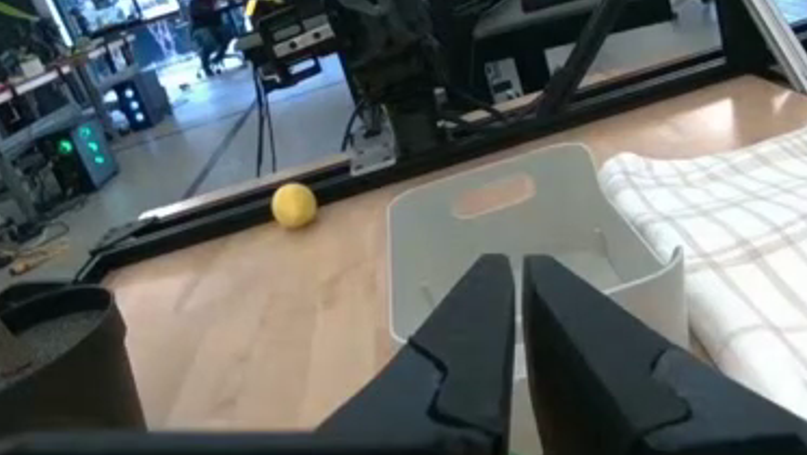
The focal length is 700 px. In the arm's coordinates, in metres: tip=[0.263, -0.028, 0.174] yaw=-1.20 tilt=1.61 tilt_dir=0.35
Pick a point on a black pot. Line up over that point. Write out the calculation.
Black pot: at (72, 393)
Where the gripper would land: below the image
Offset right in the image ≈ -0.244 m
Offset up in the image ≈ 0.208 m
Image right, in the arm's axes = (cos(yaw), sin(yaw)) = (cos(-1.20), sin(-1.20)) = (0.362, -0.932)
Image up, in the arm's axes = (-sin(yaw), cos(yaw)) = (0.932, 0.362)
Move = offset right × image right + offset up × image up = -0.244 × (0.362, -0.932) + 0.208 × (0.932, 0.362) = (0.106, 0.303) m
New position = tip + move = (0.263, -0.028) + (0.106, 0.303) = (0.369, 0.275) m
Length of the move = √(0.106² + 0.303²) = 0.321 m
Already lined up (within 0.02 m)? 0.321 ≥ 0.02, so no
